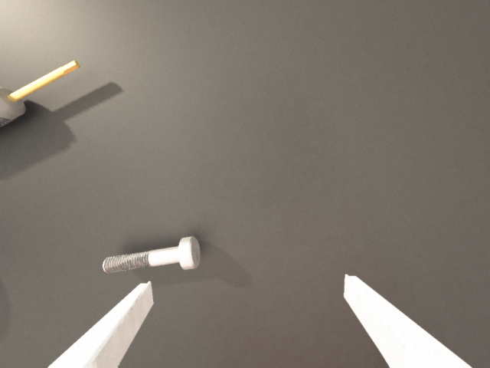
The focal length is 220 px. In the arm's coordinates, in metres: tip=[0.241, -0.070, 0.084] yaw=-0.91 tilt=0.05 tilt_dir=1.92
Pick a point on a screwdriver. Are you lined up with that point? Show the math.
Screwdriver: pixel (14, 100)
Where the gripper would land: (250, 233)
Gap right in the image ≈ -0.158 m
Gap up in the image ≈ 0.103 m
Image right, in the arm's axes = (cos(yaw), sin(yaw)) = (cos(-0.91), sin(-0.91)) = (0.614, -0.790)
Image up, in the arm's axes = (-sin(yaw), cos(yaw)) = (0.790, 0.614)
Move = gap right × image right + gap up × image up = -0.158 × (0.614, -0.790) + 0.103 × (0.790, 0.614) = (-0.016, 0.188) m
Goal = tip + move = (0.241, -0.070) + (-0.016, 0.188) = (0.225, 0.118) m
Distance to move = √((-0.016)² + 0.188²) = 0.189 m
Lined up (within 0.02 m)? 0.189 ≥ 0.02, so no
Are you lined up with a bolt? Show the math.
Bolt: pixel (157, 257)
Where the gripper would land: (250, 233)
Gap right in the image ≈ -0.068 m
Gap up in the image ≈ -0.011 m
Image right, in the arm's axes = (cos(yaw), sin(yaw)) = (cos(-0.91), sin(-0.91)) = (0.614, -0.790)
Image up, in the arm's axes = (-sin(yaw), cos(yaw)) = (0.790, 0.614)
Move = gap right × image right + gap up × image up = -0.068 × (0.614, -0.790) + (-0.011) × (0.790, 0.614) = (-0.050, 0.047) m
Goal = tip + move = (0.241, -0.070) + (-0.050, 0.047) = (0.191, -0.023) m
Distance to move = √((-0.050)² + 0.047²) = 0.069 m
Lined up (within 0.02 m)? 0.069 ≥ 0.02, so no
